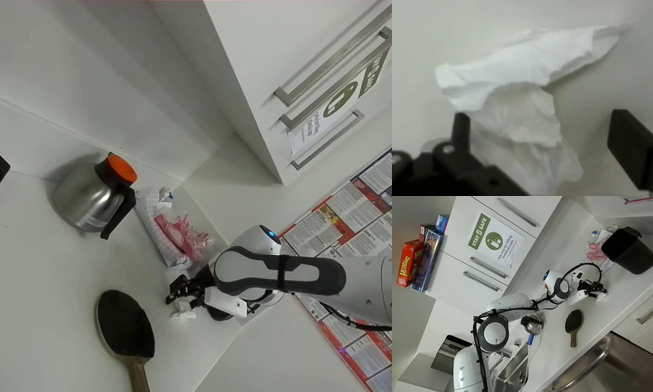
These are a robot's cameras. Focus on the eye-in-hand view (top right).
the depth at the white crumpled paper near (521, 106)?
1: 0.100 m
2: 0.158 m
2
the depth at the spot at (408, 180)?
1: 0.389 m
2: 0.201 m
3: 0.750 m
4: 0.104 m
4
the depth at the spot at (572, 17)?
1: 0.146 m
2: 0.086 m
1
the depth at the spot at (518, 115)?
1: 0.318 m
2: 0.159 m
2
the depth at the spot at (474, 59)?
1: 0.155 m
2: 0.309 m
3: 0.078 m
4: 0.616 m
1
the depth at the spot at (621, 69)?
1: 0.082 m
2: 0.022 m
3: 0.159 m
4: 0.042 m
3
